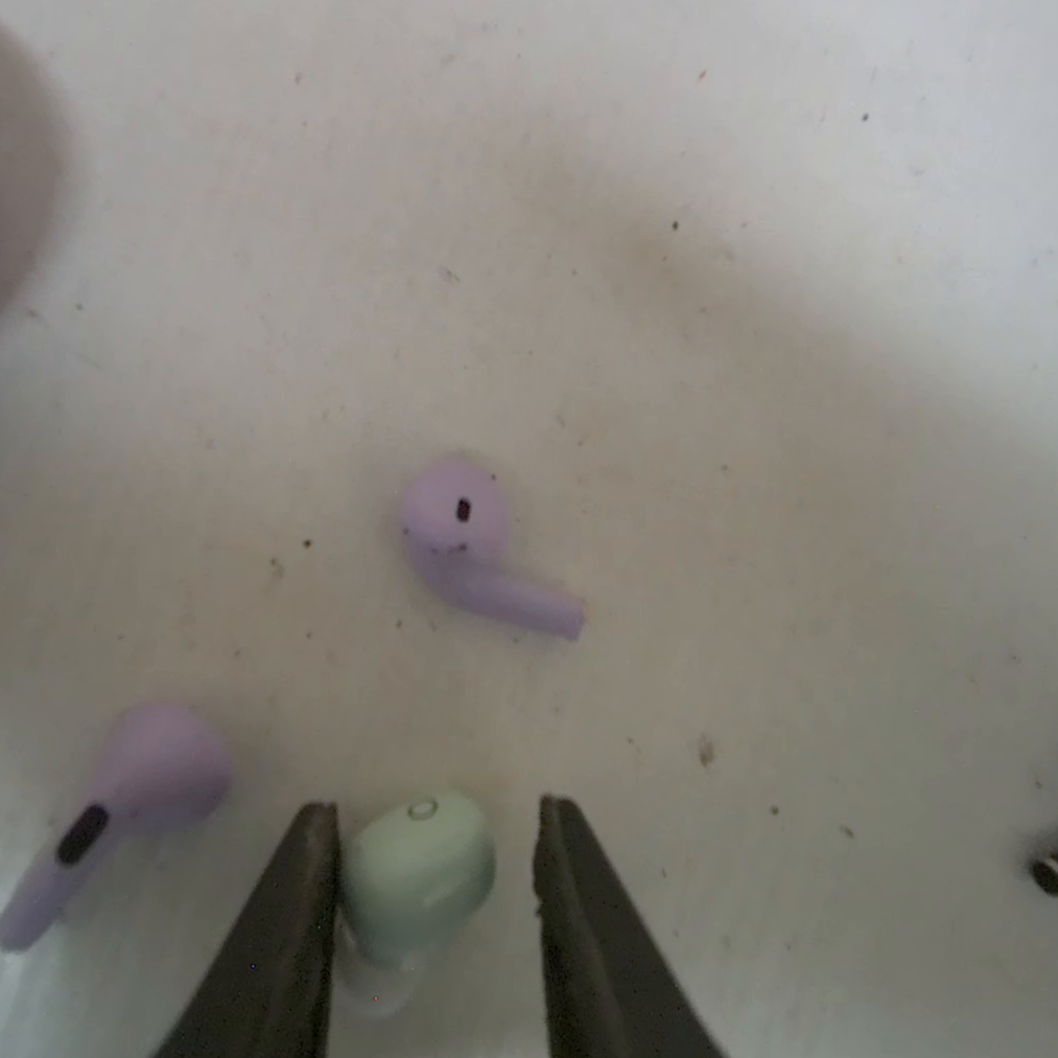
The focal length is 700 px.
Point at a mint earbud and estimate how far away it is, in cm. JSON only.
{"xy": [420, 876], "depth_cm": 8.7}
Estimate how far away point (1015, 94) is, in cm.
13.8
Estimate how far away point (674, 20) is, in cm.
12.1
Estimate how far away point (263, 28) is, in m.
0.10
